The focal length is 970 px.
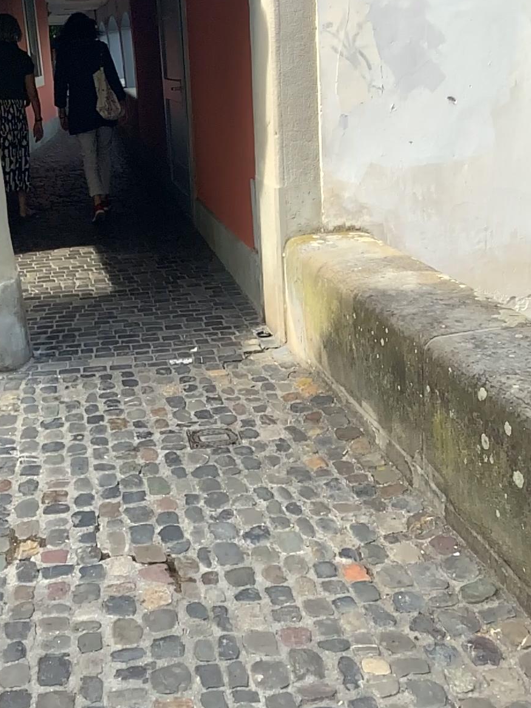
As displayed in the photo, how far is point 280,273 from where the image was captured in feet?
15.3

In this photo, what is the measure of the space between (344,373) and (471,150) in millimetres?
1493

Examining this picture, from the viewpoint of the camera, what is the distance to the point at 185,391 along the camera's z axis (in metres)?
4.26

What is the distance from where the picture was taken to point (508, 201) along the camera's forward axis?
4.82 meters

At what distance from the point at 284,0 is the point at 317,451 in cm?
209

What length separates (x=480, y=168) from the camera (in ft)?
15.6

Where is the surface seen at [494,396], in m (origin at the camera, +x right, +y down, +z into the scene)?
(0.62, 0.12, 2.67)

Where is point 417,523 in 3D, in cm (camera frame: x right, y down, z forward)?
(49, 55, 315)

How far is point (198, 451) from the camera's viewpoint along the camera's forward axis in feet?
12.1

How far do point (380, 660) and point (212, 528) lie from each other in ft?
2.73

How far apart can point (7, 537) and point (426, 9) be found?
3.02 m

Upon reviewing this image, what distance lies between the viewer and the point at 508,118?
4.71m

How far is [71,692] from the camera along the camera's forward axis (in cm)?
237

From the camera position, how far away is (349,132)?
4.58 metres

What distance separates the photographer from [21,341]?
186 inches

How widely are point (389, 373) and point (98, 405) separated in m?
1.35

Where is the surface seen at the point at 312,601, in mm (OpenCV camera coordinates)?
(131, 694, 2746)
